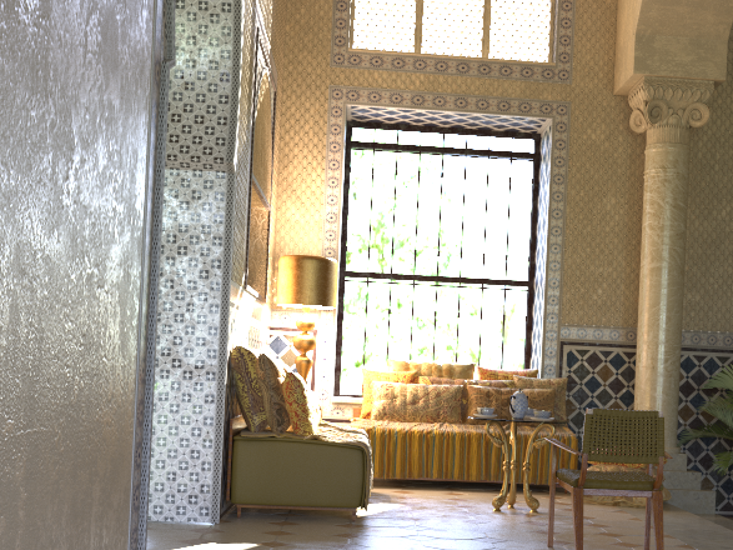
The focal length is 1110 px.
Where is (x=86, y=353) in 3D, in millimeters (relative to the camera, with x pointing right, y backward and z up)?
(-1230, -4995, -350)

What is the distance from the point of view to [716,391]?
14.8 metres

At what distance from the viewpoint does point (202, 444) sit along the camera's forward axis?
9784 millimetres

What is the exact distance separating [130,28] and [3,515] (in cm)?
272

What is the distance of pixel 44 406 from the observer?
435 centimetres

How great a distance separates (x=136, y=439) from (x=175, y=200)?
13.6 feet

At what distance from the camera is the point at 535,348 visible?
15472 millimetres

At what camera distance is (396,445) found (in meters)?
13.4

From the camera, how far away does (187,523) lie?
32.0 feet

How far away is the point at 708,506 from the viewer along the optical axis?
13.4 metres

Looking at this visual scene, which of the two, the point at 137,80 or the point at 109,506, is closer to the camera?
the point at 109,506

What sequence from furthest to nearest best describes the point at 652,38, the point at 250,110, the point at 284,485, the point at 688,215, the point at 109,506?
1. the point at 688,215
2. the point at 652,38
3. the point at 250,110
4. the point at 284,485
5. the point at 109,506

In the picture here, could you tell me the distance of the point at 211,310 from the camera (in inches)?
389

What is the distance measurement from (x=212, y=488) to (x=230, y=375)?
1.18m

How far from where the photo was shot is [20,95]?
3973 millimetres

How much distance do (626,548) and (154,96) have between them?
18.1ft

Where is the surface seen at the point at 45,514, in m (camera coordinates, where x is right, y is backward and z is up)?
(-1.26, -4.41, -0.94)

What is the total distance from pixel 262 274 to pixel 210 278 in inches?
152

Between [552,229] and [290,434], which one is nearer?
[290,434]

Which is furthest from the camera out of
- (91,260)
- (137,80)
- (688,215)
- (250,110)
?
(688,215)

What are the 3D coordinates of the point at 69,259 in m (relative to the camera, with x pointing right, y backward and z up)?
(-1.21, -4.66, 0.06)

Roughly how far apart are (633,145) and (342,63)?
4.11 metres

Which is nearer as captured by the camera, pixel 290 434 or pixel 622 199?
pixel 290 434
